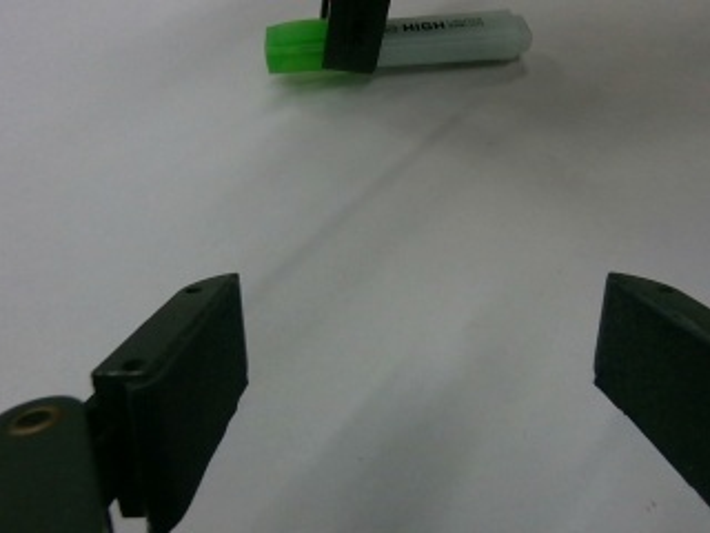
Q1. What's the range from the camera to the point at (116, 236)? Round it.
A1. Its depth is about 20 cm.

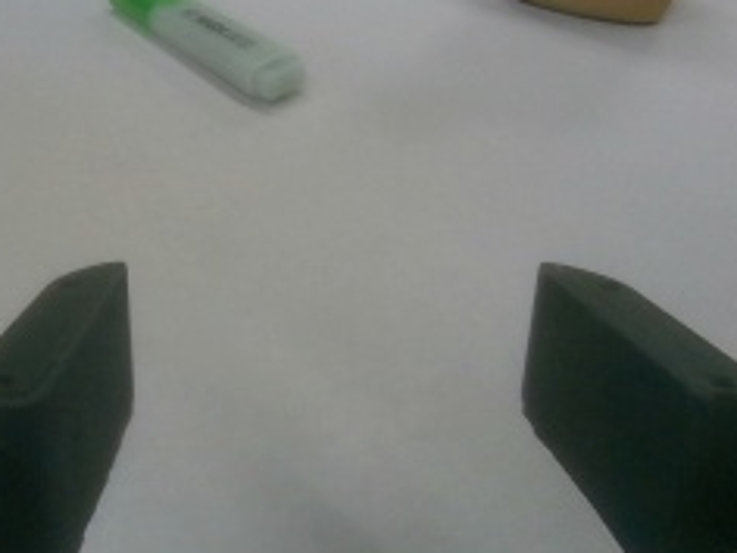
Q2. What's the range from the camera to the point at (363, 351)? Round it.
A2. Its depth is about 19 cm.

